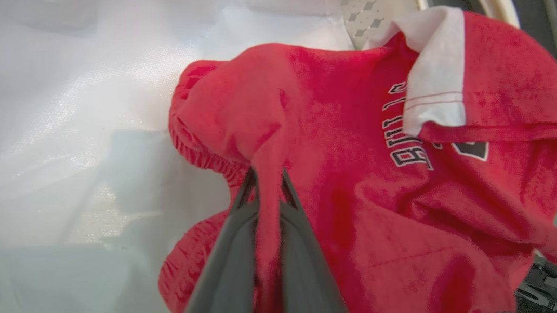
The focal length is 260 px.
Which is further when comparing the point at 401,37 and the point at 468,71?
the point at 401,37

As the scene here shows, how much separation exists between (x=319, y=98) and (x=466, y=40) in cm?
8.1

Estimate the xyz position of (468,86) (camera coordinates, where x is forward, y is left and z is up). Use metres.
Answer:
(0.134, -0.098, 0.036)

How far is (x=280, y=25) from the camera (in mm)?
201

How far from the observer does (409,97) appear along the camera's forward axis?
0.145m

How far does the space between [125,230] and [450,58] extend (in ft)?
0.686

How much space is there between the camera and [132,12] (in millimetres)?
138

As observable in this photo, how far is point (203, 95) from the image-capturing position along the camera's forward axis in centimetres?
11.8

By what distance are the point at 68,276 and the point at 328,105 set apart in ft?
0.596

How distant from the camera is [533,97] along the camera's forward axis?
0.125 metres

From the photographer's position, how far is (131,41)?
15.0 centimetres

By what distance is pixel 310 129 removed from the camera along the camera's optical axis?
6.08 inches

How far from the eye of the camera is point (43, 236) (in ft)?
0.423

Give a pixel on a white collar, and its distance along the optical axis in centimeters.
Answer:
(443, 65), 13.9 centimeters

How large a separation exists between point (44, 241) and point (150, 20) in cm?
14.4

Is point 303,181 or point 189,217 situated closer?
point 303,181

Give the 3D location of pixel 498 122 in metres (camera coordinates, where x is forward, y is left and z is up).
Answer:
(0.129, -0.108, 0.017)

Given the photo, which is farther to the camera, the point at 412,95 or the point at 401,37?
the point at 401,37
